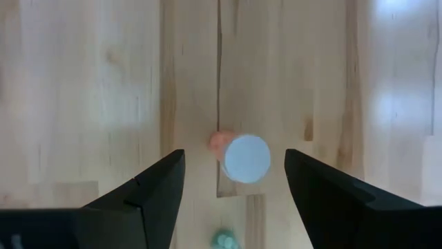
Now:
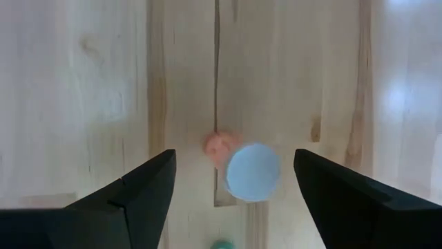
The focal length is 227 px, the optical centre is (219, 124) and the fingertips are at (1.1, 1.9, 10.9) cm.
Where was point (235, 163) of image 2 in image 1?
[233, 152]
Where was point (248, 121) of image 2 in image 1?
[246, 121]
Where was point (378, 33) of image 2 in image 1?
[365, 43]
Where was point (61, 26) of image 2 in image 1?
[91, 40]
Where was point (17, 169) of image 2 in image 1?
[51, 160]
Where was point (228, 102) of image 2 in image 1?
[229, 104]
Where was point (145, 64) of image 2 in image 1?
[158, 72]
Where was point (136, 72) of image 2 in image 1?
[150, 79]
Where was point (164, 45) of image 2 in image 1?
[174, 55]
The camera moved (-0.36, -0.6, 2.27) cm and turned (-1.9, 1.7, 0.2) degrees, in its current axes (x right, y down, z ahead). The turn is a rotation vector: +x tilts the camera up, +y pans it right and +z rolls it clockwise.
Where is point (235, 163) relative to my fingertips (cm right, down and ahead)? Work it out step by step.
In image 1: (233, 152)
Lens distortion: small
With the camera's turn undone = (233, 152) rotated by (1.9, -1.7, -0.2) degrees = (226, 144)
Parallax in y = 144 - 163 = -19 px
Pixels from centre = 144 - 124 = 20 px
Depth = (focal length * move down - pixels from centre * move ahead) / parallax = (227 * (-0.6) - 20 * 2.27) / (-19) = (-136.2 - 45.4) / (-19) = -181.6 / (-19) = 9.6 cm
Right of the camera = (x - centre x) * depth / focal length = (235 - 219) * 9.6 / 227 = 0.7 cm
Down from the camera = (y - centre y) * depth / focal length = (163 - 124) * 9.6 / 227 = 1.6 cm
Offset = (right, down, depth) - fingertips = (0.7, 1.6, 9.6) - (1.1, 1.9, 10.9) = (-0.4, -0.3, -1.3) cm
Between the fingers? yes
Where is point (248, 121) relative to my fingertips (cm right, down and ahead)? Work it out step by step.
In image 1: (246, 121)
Lens distortion: small
With the camera's turn undone = (246, 121) rotated by (1.9, -1.7, -0.2) degrees = (239, 113)
Parallax in x = 239 - 248 = -9 px, too small to triangulate
Depth by eye ~ 16.4 cm
Right of the camera = (x - centre x) * depth / focal length = (248 - 219) * 16.4 / 227 = 2.1 cm
Down from the camera = (y - centre y) * depth / focal length = (121 - 124) * 16.4 / 227 = -0.2 cm
Offset = (right, down, depth) - fingertips = (2.1, -0.2, 16.4) - (1.1, 1.9, 10.9) = (1.0, -2.1, 5.5) cm
Between the fingers? no
